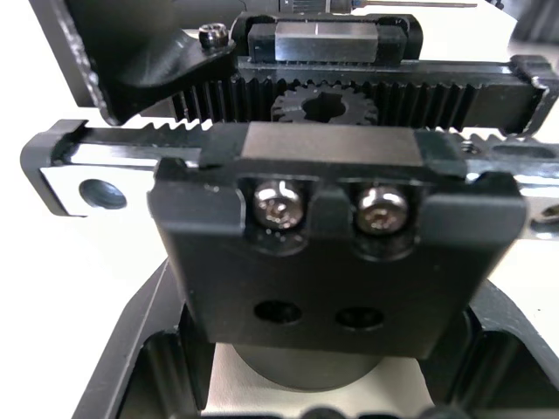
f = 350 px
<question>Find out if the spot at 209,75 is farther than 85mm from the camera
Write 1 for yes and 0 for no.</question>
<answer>0</answer>
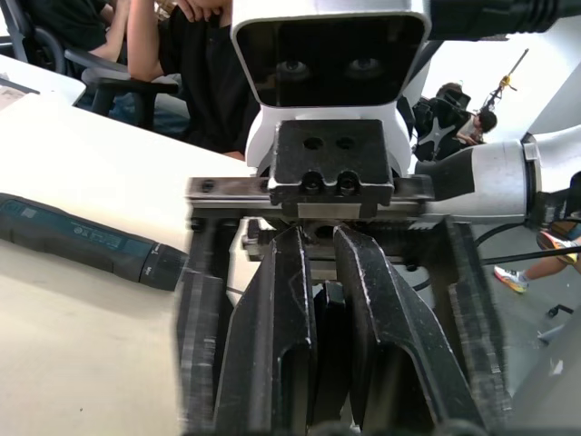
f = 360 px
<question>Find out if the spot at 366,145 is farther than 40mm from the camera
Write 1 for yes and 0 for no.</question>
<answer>1</answer>
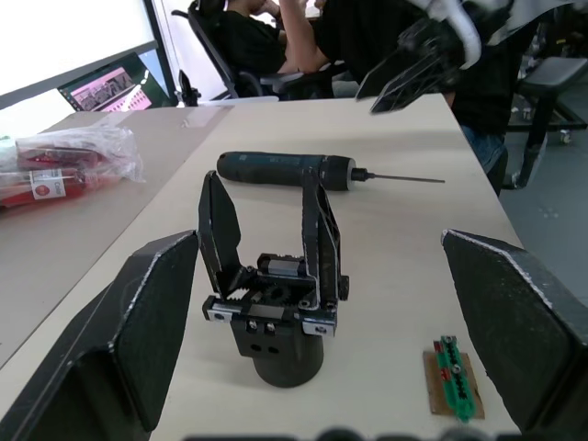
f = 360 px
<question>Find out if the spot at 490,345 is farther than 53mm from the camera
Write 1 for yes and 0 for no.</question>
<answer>1</answer>
